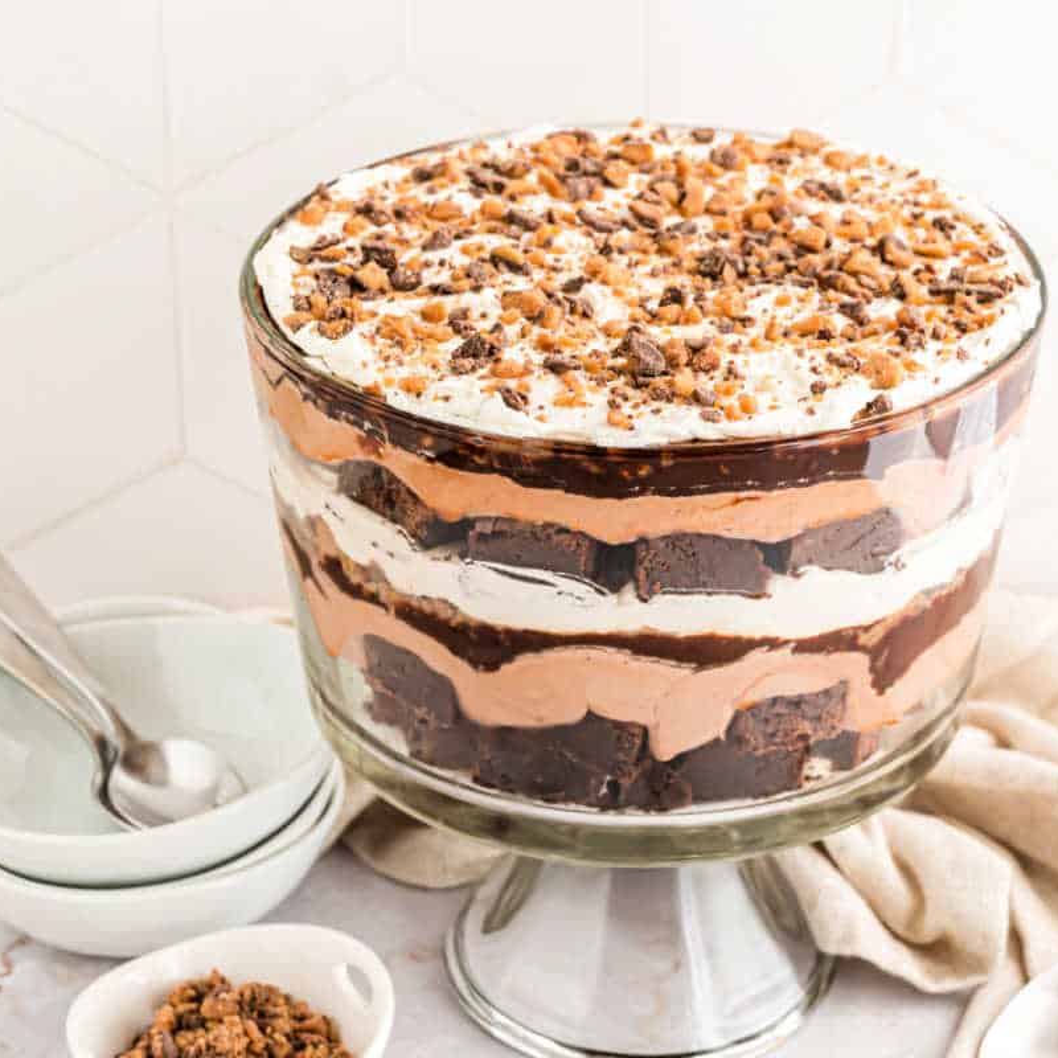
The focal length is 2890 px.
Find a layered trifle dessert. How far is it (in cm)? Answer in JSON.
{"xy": [643, 454], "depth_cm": 64.5}
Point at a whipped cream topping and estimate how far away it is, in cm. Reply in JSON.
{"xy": [647, 283], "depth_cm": 73.3}
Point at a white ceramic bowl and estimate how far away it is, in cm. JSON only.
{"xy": [159, 694], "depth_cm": 88.0}
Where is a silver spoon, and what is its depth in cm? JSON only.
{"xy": [139, 758], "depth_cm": 83.7}
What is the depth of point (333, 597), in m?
0.71
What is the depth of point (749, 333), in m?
0.70
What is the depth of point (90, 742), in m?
0.83
